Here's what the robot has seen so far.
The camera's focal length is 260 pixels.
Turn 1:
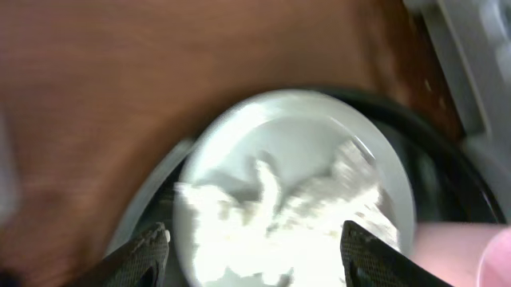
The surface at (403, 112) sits 9.7 inches from the camera.
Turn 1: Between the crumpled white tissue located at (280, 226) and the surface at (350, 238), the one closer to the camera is the surface at (350, 238).
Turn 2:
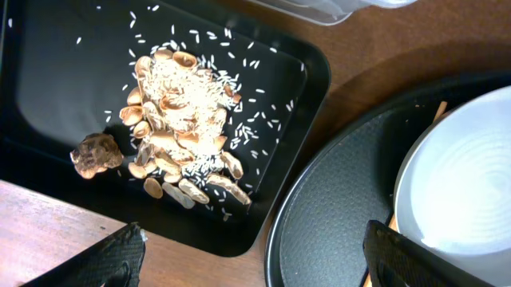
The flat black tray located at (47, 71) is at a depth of 8.9 inches.
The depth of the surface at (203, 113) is 8.8 inches.
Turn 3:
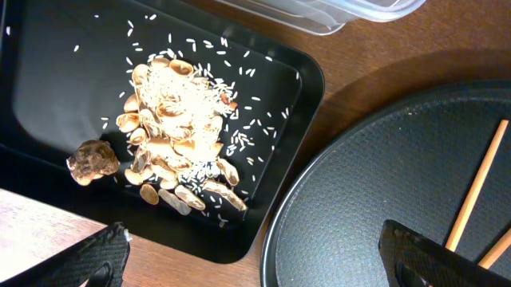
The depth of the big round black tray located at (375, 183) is 9.7 inches.
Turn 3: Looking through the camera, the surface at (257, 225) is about 9.3 inches away.
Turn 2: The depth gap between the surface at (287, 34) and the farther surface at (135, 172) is 2.6 inches.
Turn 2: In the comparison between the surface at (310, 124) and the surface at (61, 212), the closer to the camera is the surface at (310, 124).
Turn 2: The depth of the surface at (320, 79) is 7.8 inches.
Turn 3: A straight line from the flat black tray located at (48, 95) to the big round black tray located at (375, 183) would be 12.3 inches long.
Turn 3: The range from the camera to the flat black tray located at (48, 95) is 9.1 inches.
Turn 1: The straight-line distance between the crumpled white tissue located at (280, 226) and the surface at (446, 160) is 7.4 inches.
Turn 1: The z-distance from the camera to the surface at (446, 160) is 10.2 inches.
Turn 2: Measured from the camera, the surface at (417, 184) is 9.2 inches away.
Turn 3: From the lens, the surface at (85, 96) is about 9.1 inches away.
